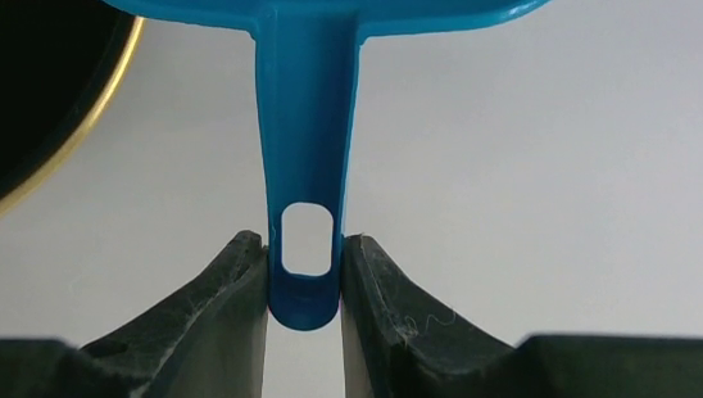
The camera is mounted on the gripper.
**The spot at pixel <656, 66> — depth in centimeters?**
Approximately 33.8 centimeters

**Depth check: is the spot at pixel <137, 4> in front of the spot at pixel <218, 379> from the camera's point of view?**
No

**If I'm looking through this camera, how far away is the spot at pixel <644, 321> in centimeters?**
Approximately 36.5 centimeters

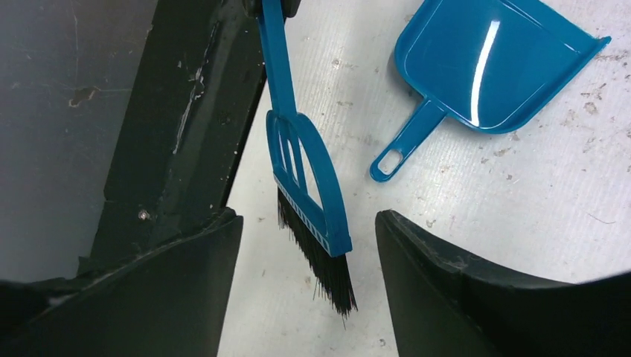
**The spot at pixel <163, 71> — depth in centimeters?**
Approximately 32.3 centimeters

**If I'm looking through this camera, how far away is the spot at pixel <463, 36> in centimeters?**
Approximately 26.0 centimeters

